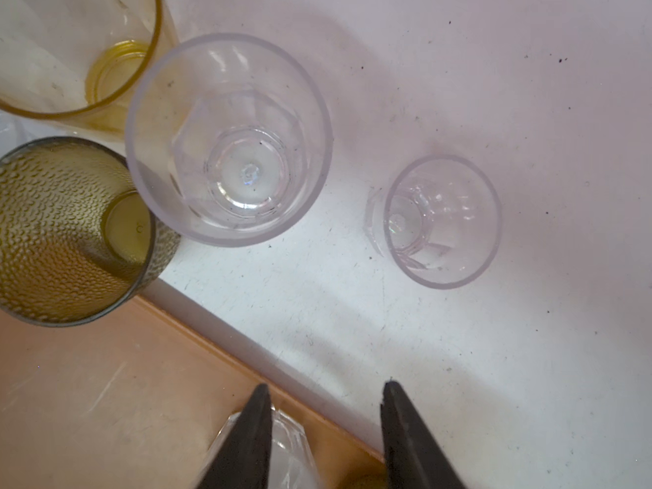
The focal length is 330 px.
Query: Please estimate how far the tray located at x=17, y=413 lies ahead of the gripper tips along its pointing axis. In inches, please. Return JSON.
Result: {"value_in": 2.6}
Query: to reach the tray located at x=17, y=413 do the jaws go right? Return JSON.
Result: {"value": false}
